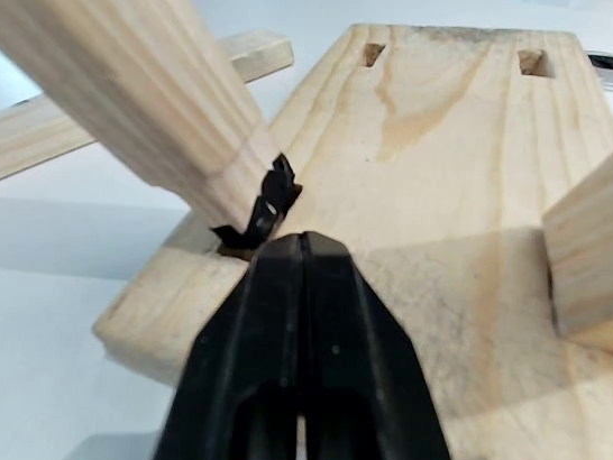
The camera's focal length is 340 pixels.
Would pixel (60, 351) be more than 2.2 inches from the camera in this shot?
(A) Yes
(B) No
(A) Yes

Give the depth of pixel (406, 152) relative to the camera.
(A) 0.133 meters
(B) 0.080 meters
(A) 0.133 meters

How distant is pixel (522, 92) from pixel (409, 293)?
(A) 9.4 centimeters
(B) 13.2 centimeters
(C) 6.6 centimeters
(B) 13.2 centimeters

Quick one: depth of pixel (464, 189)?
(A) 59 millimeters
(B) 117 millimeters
(B) 117 millimeters

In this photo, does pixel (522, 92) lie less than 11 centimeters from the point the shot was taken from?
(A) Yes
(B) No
(B) No

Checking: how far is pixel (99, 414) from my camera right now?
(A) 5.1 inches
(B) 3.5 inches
(B) 3.5 inches

